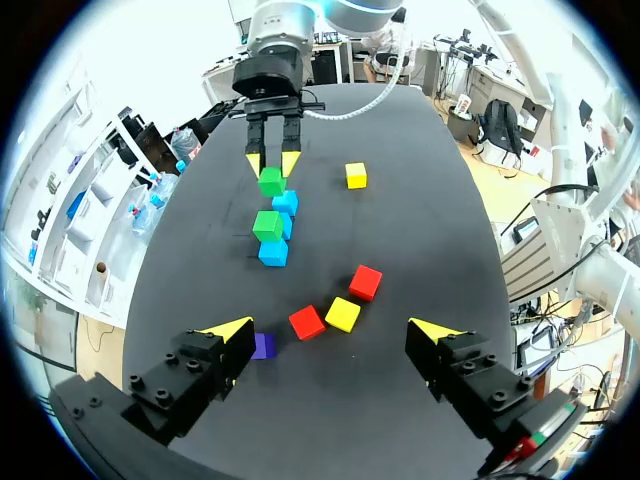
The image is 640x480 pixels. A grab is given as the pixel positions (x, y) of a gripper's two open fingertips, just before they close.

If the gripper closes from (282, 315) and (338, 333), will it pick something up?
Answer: No

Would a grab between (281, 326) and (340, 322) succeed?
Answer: No

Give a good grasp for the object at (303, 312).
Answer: [[302, 301], [319, 348]]

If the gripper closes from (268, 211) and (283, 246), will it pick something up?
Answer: No

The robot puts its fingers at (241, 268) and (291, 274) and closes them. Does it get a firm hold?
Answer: No

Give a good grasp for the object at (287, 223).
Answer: [[254, 244], [293, 228]]

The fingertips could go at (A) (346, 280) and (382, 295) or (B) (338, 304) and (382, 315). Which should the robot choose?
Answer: A

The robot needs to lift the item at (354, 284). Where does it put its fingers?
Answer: [[346, 279], [384, 293]]

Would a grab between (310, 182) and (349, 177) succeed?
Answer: No

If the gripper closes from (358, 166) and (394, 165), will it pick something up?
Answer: No

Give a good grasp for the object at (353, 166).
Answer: [[340, 180], [370, 178]]

